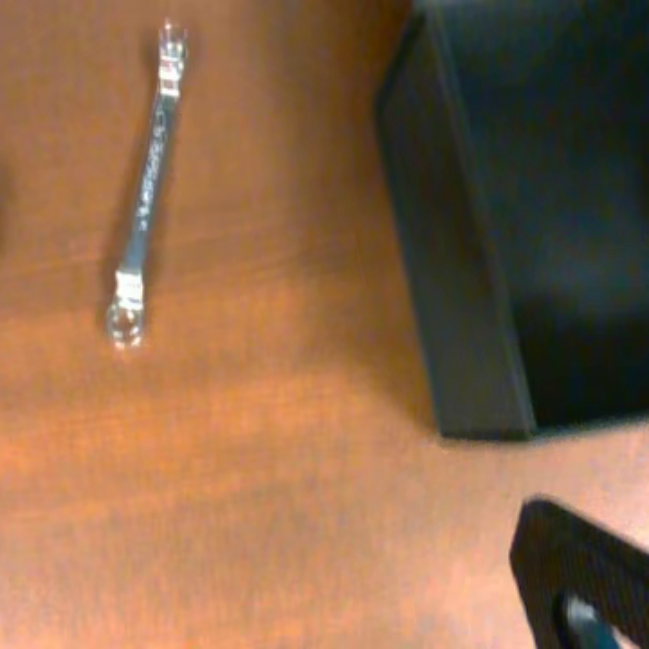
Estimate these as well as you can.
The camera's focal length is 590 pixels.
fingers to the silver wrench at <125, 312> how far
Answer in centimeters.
The silver wrench at <125, 312> is located 20.3 cm from the end effector's fingertips.
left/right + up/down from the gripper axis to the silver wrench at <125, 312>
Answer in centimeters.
To line the gripper up with the silver wrench at <125, 312> in its own frame, it should move 5.6 cm left and 4.8 cm down.
